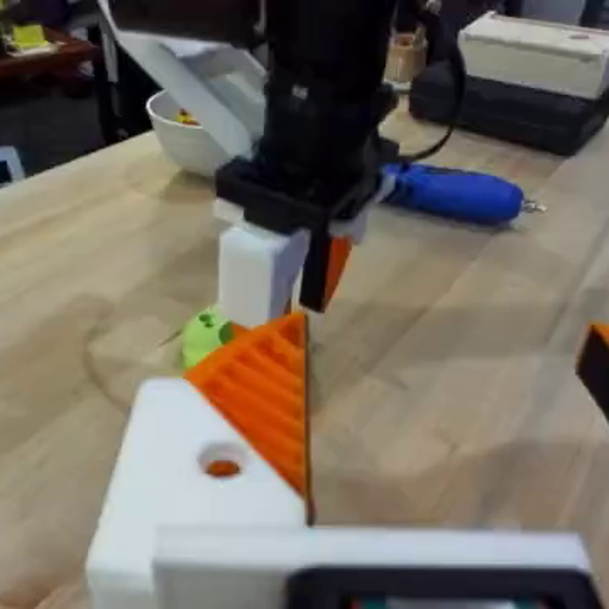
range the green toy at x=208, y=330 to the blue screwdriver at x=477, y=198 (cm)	30.6
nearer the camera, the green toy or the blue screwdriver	green toy
